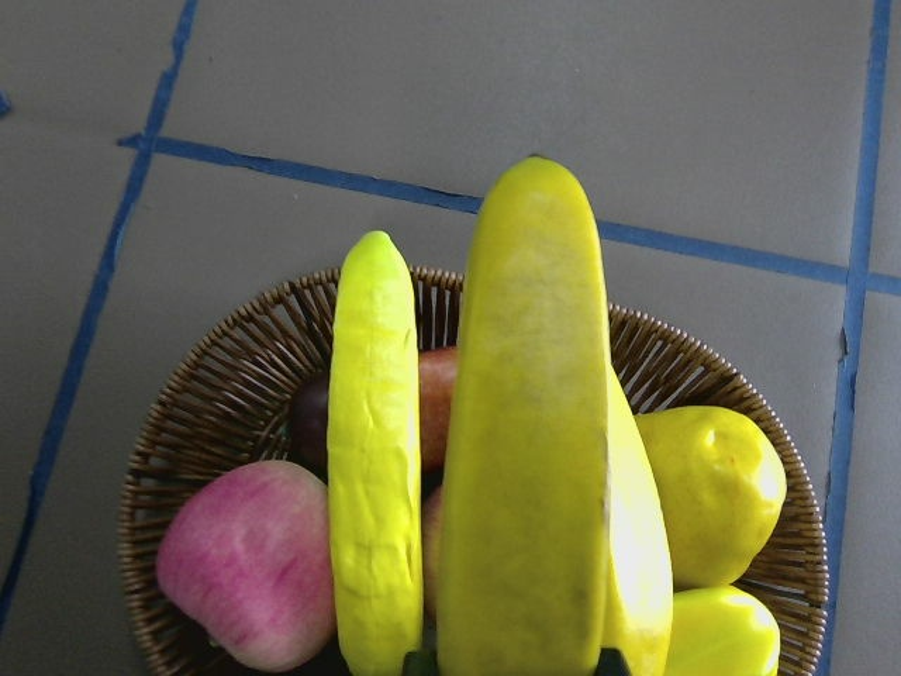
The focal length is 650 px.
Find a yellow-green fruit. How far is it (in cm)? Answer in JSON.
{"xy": [718, 468], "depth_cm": 25.3}
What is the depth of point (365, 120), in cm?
37.2
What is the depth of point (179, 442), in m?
0.306
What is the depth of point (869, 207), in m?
0.358
